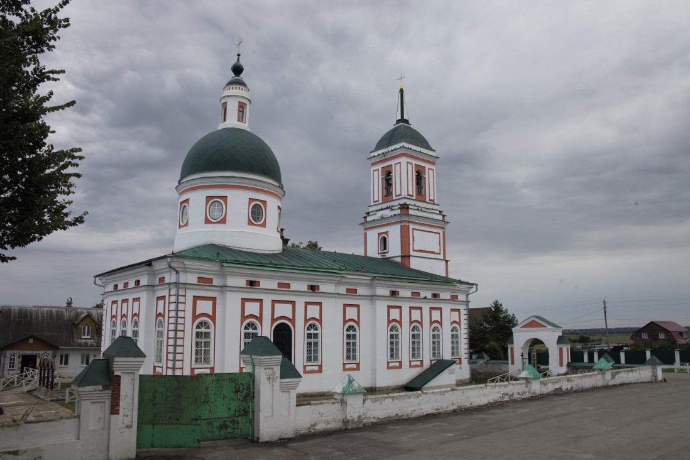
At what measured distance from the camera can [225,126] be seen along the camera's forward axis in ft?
81.9

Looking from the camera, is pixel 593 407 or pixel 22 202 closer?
pixel 22 202

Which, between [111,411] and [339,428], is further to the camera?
[339,428]

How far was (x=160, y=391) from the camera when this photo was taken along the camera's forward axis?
11078mm

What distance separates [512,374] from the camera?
29705 mm

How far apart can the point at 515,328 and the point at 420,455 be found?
24.4 m

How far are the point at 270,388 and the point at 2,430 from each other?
5184 millimetres

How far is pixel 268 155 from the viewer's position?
78.4 feet

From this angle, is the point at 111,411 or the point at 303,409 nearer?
the point at 111,411

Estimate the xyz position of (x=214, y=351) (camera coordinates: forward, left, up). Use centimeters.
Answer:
(1908, 468, -436)

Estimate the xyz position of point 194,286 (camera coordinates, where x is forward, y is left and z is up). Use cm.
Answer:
(1882, 533, -201)

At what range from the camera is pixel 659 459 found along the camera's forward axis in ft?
35.8

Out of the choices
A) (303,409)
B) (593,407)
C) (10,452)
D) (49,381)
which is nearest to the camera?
(10,452)

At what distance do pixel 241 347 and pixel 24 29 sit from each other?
13.1m

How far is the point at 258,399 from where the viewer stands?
12.1 m

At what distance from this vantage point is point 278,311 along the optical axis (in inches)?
817

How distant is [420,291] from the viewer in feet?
87.9

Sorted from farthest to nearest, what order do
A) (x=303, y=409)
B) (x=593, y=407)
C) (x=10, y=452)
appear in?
(x=593, y=407), (x=303, y=409), (x=10, y=452)

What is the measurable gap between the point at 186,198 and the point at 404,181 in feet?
41.8

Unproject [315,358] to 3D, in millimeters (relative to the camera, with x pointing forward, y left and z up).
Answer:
(21763, 1195, -5246)

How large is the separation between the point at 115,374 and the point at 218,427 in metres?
2.69

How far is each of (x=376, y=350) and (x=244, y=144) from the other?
10.9m

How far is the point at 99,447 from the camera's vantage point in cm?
988
